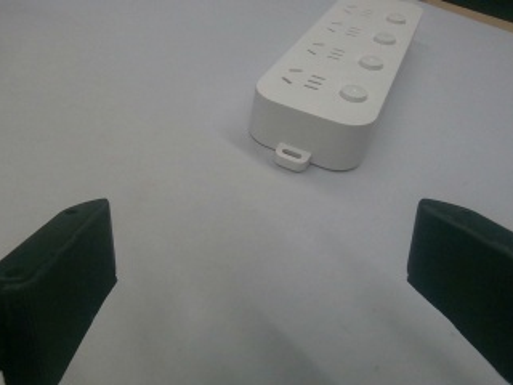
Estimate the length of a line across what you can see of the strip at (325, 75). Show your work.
Real size ≈ 6.5 cm
Edge pixels: (282, 58), (385, 100)
Size in pixels = √((385 - 282)² + (100 - 58)²) = 111 px
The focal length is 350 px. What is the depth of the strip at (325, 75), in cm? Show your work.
Depth = focal length × real size / size in pixels = 350 × 6.5 / 111 = 20.5 cm
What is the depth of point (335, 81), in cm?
19.7
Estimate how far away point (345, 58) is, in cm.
21.6
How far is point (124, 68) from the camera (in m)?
0.255
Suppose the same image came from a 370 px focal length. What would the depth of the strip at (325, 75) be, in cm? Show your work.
Depth = focal length × real size / size in pixels = 370 × 6.5 / 111 = 21.7 cm
